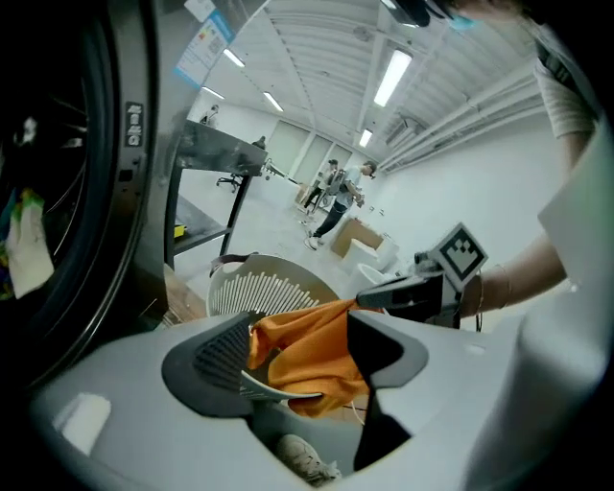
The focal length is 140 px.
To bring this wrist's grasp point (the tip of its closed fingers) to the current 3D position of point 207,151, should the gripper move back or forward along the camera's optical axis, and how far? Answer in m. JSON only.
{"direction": "forward", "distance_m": 0.280}

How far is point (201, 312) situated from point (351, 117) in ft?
15.204

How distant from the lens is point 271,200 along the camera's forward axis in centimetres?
306.8

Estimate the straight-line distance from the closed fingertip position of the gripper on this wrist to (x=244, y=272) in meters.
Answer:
0.319

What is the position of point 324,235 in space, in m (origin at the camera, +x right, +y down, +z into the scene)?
(0.434, -0.159, 2.952)

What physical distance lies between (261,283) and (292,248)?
146.1 cm

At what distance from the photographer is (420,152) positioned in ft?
7.767

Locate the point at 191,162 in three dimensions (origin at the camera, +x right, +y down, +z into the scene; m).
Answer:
(-0.359, -0.259, 0.359)

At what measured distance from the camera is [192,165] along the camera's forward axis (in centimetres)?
36.9

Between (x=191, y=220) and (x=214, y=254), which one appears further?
(x=214, y=254)

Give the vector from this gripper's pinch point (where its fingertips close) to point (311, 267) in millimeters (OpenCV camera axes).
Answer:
(85, 240, 1640)

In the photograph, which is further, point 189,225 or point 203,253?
point 203,253

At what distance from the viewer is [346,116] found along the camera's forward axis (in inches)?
118.97

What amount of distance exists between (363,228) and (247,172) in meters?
1.996

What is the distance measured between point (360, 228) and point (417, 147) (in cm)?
227.6

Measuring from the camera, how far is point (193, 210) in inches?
31.57

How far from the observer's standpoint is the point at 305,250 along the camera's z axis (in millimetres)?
2041

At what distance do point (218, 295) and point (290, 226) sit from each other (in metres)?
2.218

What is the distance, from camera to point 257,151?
62.9cm

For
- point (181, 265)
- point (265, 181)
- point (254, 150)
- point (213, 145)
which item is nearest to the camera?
point (213, 145)

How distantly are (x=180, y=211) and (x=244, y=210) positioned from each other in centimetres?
148.2

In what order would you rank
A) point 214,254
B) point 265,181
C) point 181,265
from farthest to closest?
point 265,181 → point 214,254 → point 181,265

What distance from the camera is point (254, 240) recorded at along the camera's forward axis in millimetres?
1619

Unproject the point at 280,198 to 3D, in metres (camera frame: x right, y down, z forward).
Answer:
(-0.501, -0.985, 3.053)

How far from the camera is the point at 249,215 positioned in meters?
2.106

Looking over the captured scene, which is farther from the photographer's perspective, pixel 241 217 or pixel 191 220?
pixel 241 217

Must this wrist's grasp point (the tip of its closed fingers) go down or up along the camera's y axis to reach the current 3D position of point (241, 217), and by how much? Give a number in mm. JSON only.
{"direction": "up", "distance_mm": 418}
